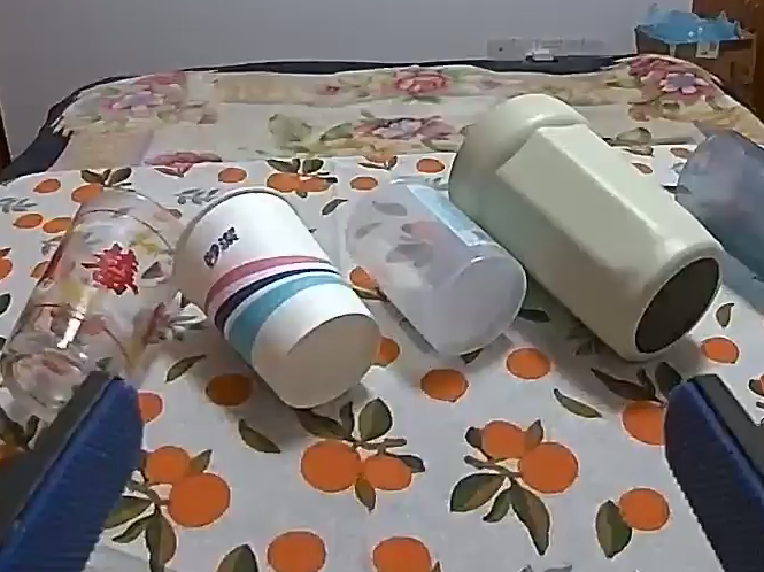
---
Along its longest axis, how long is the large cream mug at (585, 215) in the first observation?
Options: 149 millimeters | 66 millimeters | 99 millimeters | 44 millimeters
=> 149 millimeters
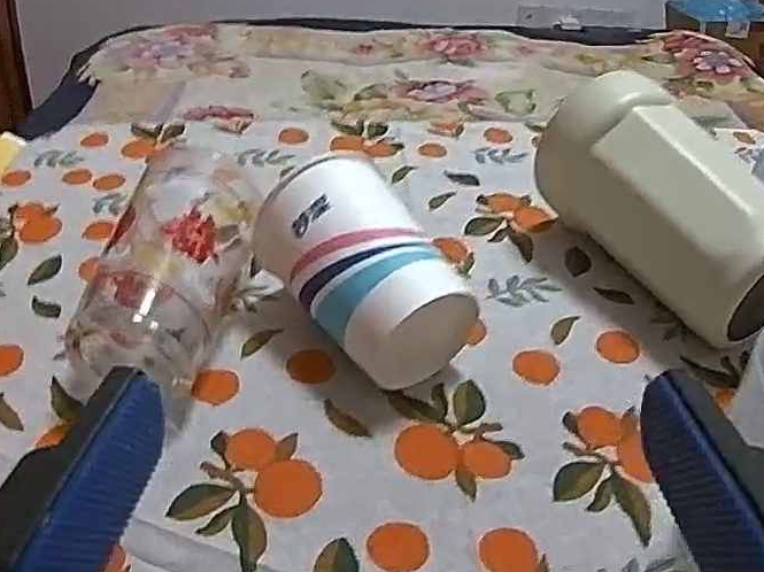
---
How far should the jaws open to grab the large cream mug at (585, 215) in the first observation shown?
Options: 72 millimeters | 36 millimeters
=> 72 millimeters
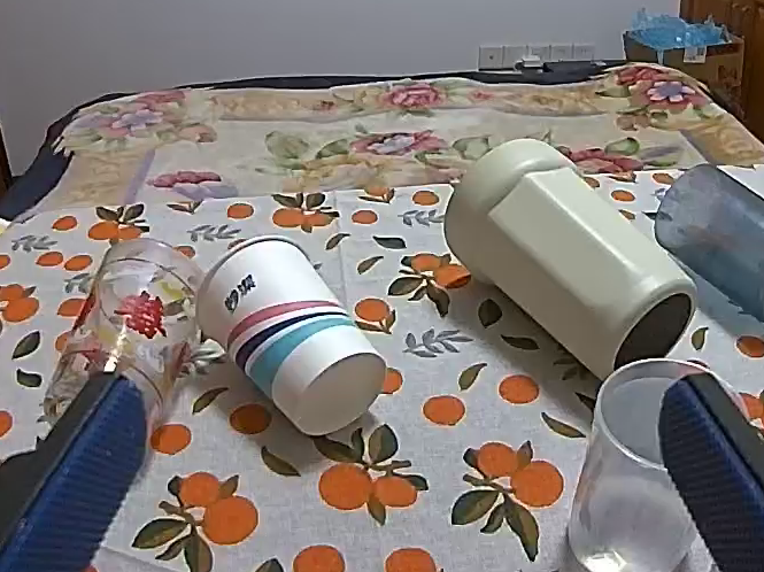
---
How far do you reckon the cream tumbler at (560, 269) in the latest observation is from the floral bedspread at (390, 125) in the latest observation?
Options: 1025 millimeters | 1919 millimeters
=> 1025 millimeters
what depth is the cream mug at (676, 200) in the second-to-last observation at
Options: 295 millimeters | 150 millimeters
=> 295 millimeters
